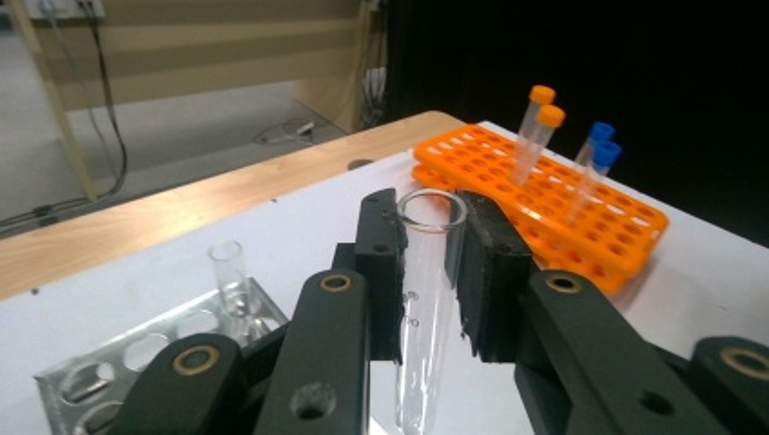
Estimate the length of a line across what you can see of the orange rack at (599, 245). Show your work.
Physical size ≈ 24.1 cm
Opposite edges: (414, 149), (646, 260)
Apparent size = √((646 - 414)² + (260 - 149)²) = 257 px
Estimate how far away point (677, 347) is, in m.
0.320
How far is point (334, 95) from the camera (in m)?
1.988
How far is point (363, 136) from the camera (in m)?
0.591
